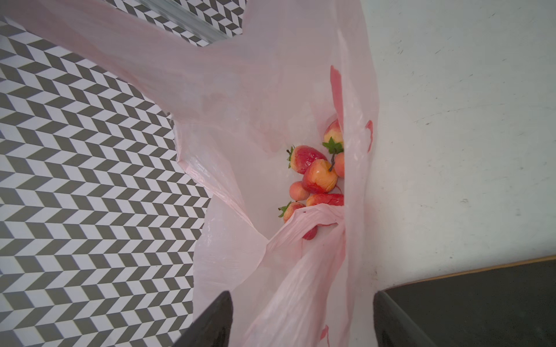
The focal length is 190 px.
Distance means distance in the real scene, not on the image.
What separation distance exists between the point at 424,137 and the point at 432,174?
4.4 centimetres

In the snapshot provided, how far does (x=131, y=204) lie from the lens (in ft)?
1.307

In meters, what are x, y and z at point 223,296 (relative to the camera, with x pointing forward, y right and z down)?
(0.084, -0.031, 0.045)

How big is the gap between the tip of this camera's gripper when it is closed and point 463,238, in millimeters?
194

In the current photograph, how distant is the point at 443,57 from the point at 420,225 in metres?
0.187

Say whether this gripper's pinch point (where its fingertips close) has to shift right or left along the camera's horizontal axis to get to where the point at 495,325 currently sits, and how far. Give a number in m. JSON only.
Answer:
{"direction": "right", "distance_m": 0.166}

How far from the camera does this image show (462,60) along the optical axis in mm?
213

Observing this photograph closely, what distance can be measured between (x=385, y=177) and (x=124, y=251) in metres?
0.490

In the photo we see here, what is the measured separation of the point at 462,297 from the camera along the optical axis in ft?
0.583

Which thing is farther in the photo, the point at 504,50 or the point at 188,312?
the point at 188,312

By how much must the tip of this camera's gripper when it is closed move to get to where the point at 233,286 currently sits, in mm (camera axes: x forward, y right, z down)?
(300, -123, 141)

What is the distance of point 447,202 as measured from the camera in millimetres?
206

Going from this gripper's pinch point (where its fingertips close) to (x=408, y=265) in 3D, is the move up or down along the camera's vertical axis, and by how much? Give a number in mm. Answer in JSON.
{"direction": "down", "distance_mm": 35}

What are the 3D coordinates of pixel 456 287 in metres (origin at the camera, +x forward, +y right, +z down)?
(0.182, 0.152, 0.089)

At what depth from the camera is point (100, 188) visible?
14.69 inches

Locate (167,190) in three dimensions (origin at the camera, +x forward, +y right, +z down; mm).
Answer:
(441, -290, 10)

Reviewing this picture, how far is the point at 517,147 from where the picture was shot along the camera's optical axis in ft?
0.563

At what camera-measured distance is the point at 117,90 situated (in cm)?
41.5

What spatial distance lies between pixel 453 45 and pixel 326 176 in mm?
201

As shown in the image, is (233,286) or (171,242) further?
(171,242)

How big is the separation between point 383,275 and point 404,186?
0.109 meters

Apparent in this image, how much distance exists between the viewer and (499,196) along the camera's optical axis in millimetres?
176

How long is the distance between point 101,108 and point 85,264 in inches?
11.09

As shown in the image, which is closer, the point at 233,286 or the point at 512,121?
the point at 512,121

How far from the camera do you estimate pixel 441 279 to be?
7.55 inches
